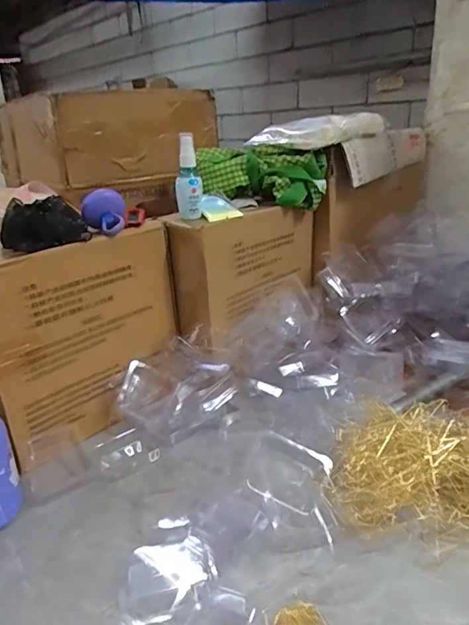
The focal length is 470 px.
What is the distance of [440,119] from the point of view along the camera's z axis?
1004 mm

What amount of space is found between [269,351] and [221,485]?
0.23 m

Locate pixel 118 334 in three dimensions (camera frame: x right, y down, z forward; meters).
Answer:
(-0.167, 0.031, 0.676)

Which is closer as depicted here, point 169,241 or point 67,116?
point 169,241

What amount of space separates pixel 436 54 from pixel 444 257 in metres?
0.46

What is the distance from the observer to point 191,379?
2.191 feet

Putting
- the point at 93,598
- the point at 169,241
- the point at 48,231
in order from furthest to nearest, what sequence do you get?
1. the point at 169,241
2. the point at 48,231
3. the point at 93,598

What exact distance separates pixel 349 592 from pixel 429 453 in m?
0.16

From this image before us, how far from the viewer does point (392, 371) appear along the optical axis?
71.6 centimetres

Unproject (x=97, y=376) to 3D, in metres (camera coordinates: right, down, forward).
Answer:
(-0.194, 0.090, 0.664)

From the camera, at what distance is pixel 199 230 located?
26.47 inches

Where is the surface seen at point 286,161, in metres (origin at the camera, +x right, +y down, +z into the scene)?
(0.085, -0.248, 0.773)

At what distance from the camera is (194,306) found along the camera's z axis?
71.4 centimetres

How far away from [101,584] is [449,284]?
721 millimetres

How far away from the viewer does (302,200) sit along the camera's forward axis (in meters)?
0.79

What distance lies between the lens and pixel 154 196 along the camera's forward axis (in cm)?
89.9

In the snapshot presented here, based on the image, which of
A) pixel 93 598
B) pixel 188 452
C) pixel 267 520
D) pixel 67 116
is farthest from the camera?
pixel 67 116

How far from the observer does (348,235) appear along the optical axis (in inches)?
35.27

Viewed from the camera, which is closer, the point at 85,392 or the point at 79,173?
the point at 85,392

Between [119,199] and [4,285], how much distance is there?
0.20 m

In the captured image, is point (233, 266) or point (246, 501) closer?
point (246, 501)

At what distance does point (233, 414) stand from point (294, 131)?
470 mm

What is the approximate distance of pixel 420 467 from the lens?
48.8 centimetres
